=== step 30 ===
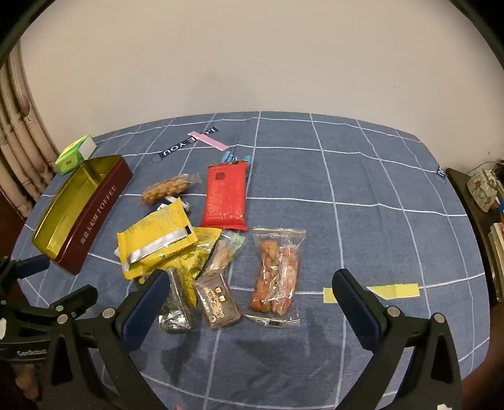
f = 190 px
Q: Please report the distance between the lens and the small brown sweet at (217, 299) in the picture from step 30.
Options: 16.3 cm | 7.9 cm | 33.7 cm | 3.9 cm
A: 16.3 cm
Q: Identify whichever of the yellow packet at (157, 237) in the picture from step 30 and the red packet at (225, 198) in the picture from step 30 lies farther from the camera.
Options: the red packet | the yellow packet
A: the red packet
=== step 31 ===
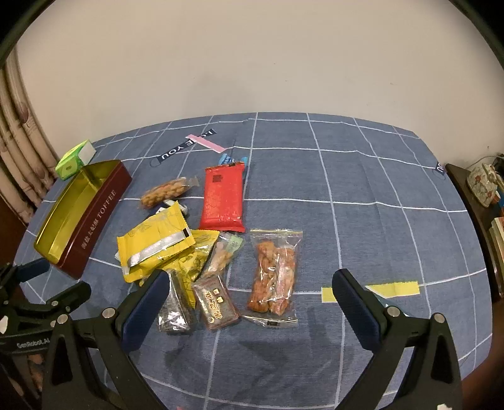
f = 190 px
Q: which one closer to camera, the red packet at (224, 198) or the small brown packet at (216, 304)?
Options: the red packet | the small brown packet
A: the small brown packet
